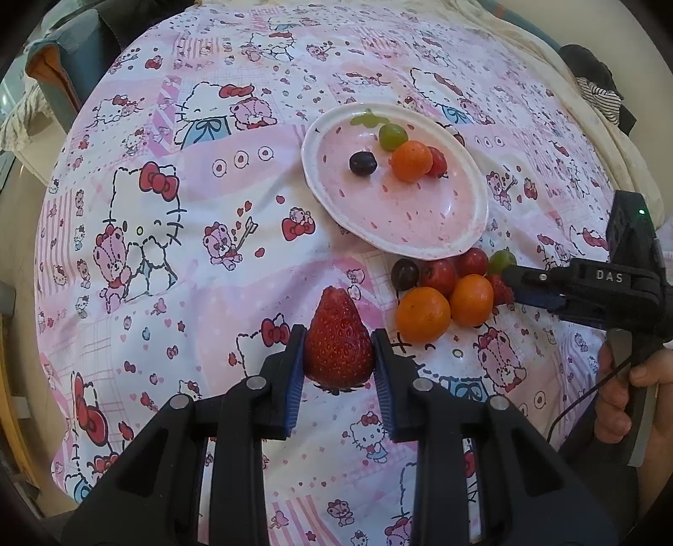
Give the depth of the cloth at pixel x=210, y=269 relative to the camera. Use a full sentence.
The photo places the cloth at pixel x=210, y=269 at a depth of 18.3 cm.

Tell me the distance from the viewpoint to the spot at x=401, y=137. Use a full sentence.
The range from the camera to the spot at x=401, y=137 is 24.4 cm.

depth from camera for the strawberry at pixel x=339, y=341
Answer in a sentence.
The distance from the camera to the strawberry at pixel x=339, y=341 comes out to 9.7 cm.

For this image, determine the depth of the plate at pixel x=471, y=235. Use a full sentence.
From the viewpoint of this photo, the plate at pixel x=471, y=235 is 21.9 cm away.

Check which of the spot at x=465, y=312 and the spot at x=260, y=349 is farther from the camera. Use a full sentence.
Out of the spot at x=465, y=312 and the spot at x=260, y=349, the one further from the camera is the spot at x=465, y=312.

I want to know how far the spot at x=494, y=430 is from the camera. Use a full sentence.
From the viewpoint of this photo, the spot at x=494, y=430 is 5.0 cm away.

